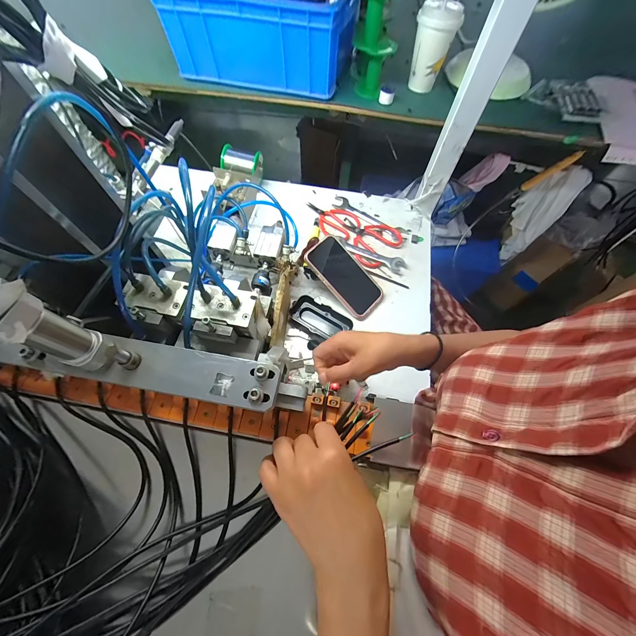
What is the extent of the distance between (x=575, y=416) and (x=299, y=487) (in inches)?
7.73

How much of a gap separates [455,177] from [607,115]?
1.132ft

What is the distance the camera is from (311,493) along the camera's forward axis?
0.20m

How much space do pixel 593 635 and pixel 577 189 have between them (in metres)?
0.97

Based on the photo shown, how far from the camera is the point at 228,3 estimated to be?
458 mm

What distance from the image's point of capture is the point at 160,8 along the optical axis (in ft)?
1.56

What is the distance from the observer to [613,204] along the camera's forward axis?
3.609 ft

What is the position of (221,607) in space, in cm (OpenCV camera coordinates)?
(-8.4, 25.1, 23.8)

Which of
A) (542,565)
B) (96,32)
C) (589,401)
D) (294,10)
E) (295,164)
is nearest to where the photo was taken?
(542,565)

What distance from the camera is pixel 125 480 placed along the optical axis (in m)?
0.32

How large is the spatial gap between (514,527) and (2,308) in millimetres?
335

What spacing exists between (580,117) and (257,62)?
2.016 ft

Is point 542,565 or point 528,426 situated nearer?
point 542,565

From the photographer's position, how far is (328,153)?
1451mm

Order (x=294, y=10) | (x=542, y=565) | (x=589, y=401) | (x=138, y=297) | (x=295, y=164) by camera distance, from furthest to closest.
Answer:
(x=295, y=164), (x=294, y=10), (x=138, y=297), (x=589, y=401), (x=542, y=565)

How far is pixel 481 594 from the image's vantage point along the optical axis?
0.17m

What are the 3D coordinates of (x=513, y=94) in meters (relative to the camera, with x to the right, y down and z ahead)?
(0.440, -0.503, 0.619)

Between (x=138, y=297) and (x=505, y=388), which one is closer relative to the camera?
(x=505, y=388)

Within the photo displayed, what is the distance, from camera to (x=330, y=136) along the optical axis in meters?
1.32

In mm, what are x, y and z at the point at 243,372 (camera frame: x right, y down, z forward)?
(-66, 48, 242)

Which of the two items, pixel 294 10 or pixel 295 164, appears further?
pixel 295 164

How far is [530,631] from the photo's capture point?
150 millimetres

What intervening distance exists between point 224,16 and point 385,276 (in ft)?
1.71
